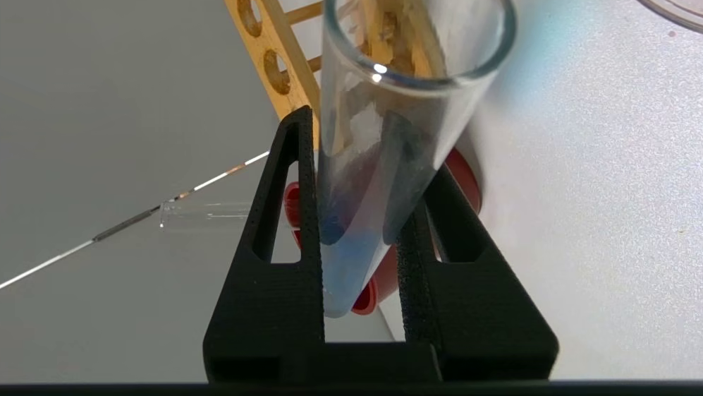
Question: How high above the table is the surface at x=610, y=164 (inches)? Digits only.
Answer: 0.0

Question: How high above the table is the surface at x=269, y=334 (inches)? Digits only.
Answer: 6.4

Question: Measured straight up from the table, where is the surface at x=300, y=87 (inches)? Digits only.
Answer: 3.4

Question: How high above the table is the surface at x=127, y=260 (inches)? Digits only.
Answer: 7.3

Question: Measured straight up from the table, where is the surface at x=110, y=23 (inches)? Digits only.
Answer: 4.6

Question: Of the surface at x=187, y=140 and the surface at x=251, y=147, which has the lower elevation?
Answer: surface at x=251, y=147

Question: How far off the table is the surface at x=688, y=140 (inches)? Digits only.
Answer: 0.0

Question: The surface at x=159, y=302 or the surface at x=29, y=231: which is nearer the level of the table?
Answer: surface at x=159, y=302

